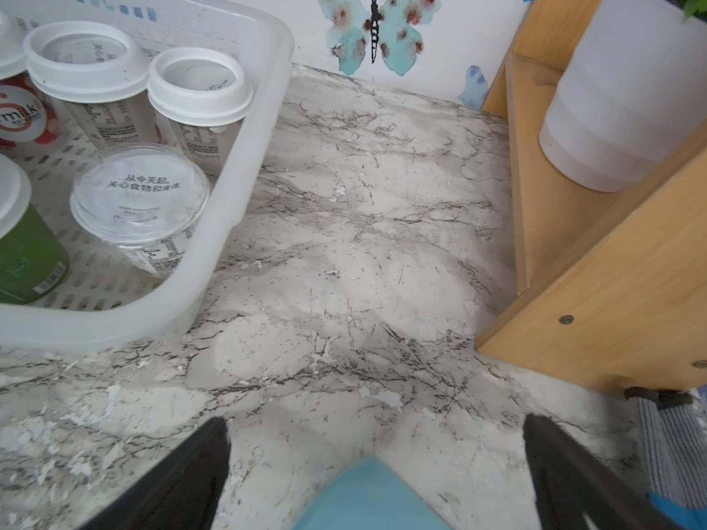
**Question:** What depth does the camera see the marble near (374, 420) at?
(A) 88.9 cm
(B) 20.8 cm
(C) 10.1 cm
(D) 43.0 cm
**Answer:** B

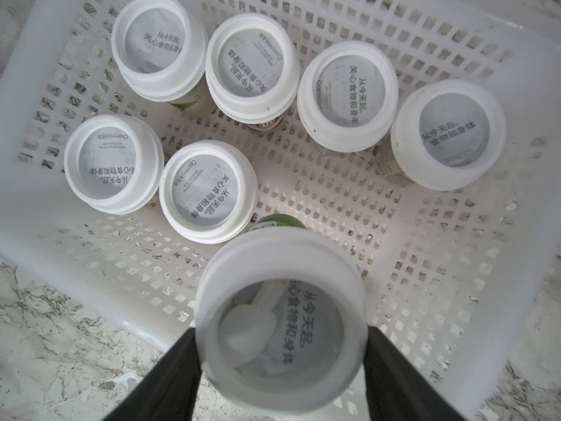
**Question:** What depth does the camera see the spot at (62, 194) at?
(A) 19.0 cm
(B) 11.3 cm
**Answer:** A

